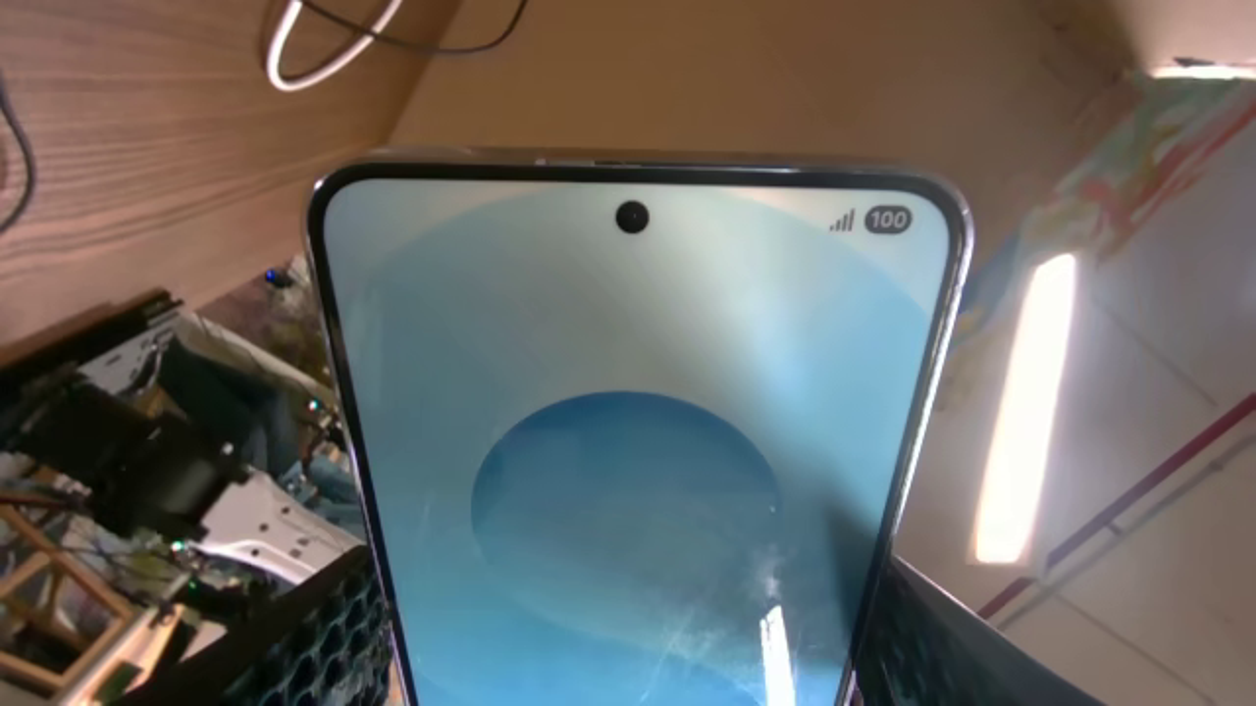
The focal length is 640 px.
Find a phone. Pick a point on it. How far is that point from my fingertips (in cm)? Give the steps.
Where the fingertips would meet: at (622, 581), depth ≈ 9.5 cm
Phone: at (638, 336), depth ≈ 7.6 cm
Ahead = object depth − fingertip depth = 7.6 − 9.5 = -1.9 cm
Right of the fingertips ≈ 0.2 cm
Down from the fingertips ≈ -3.6 cm
Straight-line distance = √(ahead² + right² + down²) = √((-1.9)² + 0.2² + (-3.6)²) = 4.1 cm
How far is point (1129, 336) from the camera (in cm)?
258.6
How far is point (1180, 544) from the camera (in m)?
2.609
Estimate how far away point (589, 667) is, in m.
0.097
